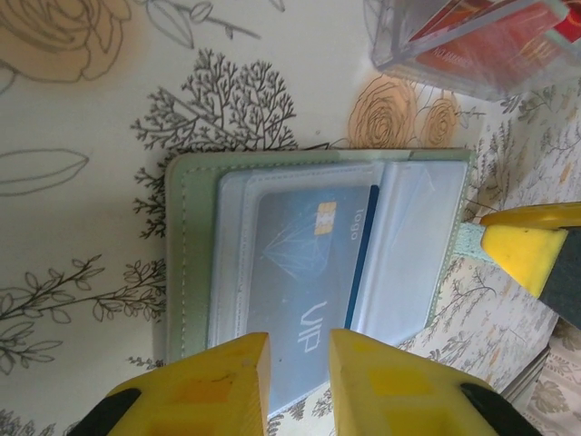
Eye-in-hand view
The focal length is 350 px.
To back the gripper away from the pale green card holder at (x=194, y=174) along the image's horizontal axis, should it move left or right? right
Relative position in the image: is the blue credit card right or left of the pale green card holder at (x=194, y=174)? right
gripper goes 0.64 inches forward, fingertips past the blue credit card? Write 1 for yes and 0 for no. 0
